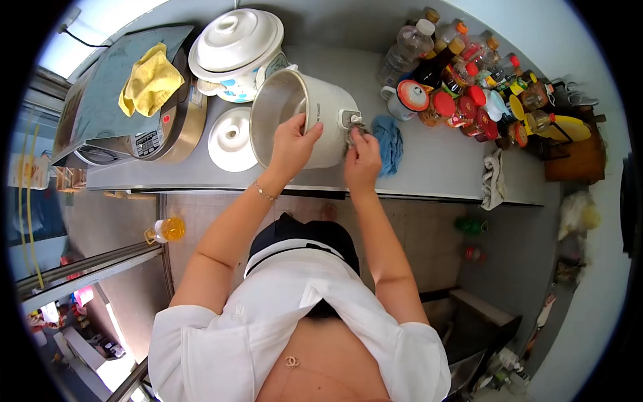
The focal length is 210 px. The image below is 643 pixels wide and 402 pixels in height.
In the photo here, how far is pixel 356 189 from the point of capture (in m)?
0.366

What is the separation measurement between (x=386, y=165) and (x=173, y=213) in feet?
4.949

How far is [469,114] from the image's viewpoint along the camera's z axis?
45.1cm

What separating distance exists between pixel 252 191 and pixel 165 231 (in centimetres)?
136.4

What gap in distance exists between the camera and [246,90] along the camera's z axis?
16.79 inches

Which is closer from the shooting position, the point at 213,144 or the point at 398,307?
the point at 398,307

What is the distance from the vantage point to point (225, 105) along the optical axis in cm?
49.1

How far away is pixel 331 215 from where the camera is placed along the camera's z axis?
4.335ft

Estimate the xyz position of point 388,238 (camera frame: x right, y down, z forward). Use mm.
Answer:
(120, 60, 364)

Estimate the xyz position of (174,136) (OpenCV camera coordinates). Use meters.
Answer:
(-0.327, -0.152, 0.351)

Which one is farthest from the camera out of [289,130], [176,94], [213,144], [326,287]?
[213,144]

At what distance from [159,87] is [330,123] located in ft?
1.224

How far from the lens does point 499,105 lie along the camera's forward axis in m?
0.444

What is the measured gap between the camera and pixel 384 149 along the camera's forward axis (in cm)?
50.2

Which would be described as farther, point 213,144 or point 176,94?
point 213,144

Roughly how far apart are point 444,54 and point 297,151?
1.455ft

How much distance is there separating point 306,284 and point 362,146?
0.242 meters

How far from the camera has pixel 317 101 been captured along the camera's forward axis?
0.302 metres

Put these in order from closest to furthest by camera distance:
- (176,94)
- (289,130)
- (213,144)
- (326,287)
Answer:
1. (326,287)
2. (289,130)
3. (176,94)
4. (213,144)

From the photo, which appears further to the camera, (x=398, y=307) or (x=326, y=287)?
(x=398, y=307)

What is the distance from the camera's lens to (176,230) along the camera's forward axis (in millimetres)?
1217

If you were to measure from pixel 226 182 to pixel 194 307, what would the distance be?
43.1 centimetres

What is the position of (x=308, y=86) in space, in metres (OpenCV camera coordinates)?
(-0.024, -0.190, 0.292)
